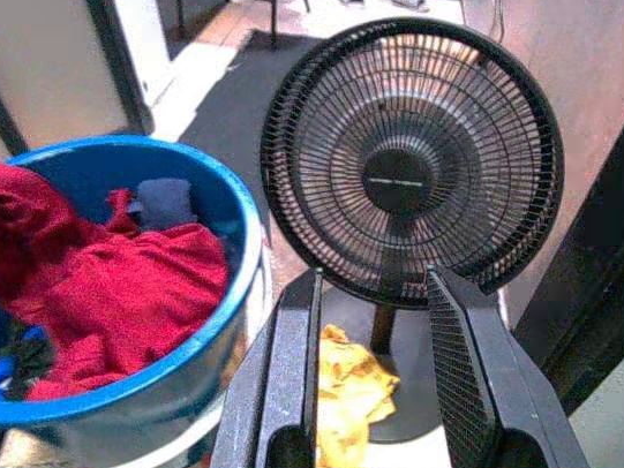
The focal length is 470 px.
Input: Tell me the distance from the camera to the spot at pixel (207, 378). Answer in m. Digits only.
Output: 0.362
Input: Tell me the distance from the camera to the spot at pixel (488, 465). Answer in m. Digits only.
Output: 0.072
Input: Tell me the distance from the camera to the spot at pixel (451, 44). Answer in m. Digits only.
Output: 0.433
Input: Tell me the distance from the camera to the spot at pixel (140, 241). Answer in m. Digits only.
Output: 0.465
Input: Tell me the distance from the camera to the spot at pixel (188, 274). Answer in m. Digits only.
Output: 0.445
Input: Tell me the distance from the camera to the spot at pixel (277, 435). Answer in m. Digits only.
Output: 0.068
